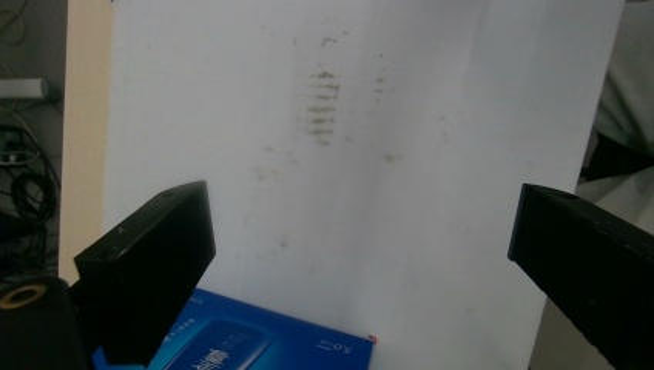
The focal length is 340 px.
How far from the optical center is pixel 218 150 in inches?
14.52

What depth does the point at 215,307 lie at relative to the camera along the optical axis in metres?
0.358

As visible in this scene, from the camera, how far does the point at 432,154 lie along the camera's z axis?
1.028 ft

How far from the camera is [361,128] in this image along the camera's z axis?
32.7 centimetres

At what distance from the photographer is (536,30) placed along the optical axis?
0.928 feet

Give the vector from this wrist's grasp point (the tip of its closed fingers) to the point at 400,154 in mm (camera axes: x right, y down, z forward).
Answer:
(61, -35, 208)

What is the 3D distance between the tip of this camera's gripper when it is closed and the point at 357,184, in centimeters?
22.2

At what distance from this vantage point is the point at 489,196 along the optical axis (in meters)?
0.304

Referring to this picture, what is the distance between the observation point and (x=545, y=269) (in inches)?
3.32

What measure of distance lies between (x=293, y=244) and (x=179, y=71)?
23.1 centimetres

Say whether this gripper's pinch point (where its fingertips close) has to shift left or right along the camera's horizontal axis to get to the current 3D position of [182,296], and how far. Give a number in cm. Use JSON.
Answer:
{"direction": "left", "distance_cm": 4.6}

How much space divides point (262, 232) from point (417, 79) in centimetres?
22.1

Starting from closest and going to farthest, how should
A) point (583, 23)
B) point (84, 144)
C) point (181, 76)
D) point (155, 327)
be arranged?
point (155, 327), point (583, 23), point (181, 76), point (84, 144)

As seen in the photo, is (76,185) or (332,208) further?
(76,185)

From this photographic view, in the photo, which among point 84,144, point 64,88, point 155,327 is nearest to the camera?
point 155,327

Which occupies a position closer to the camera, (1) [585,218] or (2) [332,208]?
(1) [585,218]

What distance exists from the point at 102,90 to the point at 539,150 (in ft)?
1.602

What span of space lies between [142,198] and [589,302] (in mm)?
430

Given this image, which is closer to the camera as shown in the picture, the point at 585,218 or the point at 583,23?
the point at 585,218

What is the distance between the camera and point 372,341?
13.57 inches

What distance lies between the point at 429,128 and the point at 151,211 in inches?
10.92

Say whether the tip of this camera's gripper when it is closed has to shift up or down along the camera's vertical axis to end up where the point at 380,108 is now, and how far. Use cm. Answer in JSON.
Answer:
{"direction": "up", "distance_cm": 8.0}

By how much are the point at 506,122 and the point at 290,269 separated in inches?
10.04

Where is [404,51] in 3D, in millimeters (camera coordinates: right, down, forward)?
(74, -124, 310)

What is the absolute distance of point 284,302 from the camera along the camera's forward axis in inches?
14.41

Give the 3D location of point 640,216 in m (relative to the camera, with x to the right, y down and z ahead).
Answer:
(0.373, 0.038, 0.392)

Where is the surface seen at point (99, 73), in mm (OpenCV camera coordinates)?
(-281, -139, 412)
